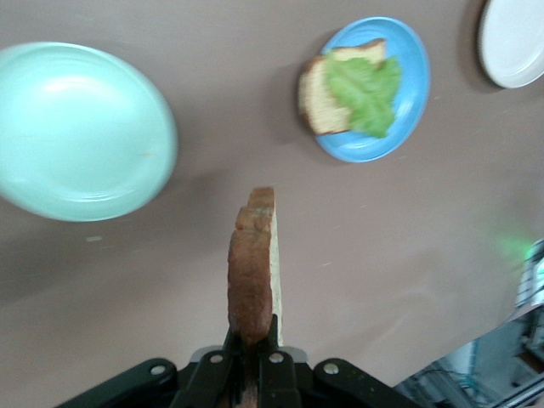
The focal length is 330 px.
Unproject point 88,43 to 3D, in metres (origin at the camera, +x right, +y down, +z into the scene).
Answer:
(-0.208, -0.183, 0.365)

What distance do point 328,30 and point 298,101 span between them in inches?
4.02

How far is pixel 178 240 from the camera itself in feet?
1.624

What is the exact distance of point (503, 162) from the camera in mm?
669

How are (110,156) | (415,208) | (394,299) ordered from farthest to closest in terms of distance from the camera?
1. (394,299)
2. (415,208)
3. (110,156)

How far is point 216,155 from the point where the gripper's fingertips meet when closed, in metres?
0.336

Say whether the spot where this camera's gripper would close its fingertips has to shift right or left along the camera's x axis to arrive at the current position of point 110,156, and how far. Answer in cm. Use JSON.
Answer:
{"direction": "left", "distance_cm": 19.6}

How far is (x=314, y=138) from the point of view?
507 millimetres

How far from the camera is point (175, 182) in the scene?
45.8 centimetres

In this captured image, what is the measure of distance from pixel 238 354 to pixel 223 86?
1.241 feet

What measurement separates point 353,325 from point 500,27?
0.607 meters

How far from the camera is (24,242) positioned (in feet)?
1.391

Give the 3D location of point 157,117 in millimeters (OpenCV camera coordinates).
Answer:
(-147, -113, 411)

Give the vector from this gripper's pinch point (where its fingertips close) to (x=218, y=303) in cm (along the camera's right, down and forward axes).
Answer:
(-8.7, 10.2, 40.1)

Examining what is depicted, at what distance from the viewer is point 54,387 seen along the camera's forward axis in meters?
0.522

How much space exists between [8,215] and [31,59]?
19.4 cm

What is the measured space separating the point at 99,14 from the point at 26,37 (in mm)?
79

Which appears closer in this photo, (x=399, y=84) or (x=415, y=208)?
(x=399, y=84)

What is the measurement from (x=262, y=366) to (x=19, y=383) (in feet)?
1.923

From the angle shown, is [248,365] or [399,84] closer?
[248,365]

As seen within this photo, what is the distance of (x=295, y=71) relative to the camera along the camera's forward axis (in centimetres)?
45.7

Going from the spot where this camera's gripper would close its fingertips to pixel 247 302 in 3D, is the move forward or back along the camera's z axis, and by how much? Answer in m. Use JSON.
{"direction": "back", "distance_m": 0.035}

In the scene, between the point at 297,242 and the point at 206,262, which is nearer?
the point at 206,262

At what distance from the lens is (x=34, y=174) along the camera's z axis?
37.9 centimetres

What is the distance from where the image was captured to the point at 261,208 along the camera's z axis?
166 mm

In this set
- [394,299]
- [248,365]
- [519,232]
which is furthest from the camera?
[519,232]

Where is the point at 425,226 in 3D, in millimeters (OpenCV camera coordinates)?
(306, 38, 666)
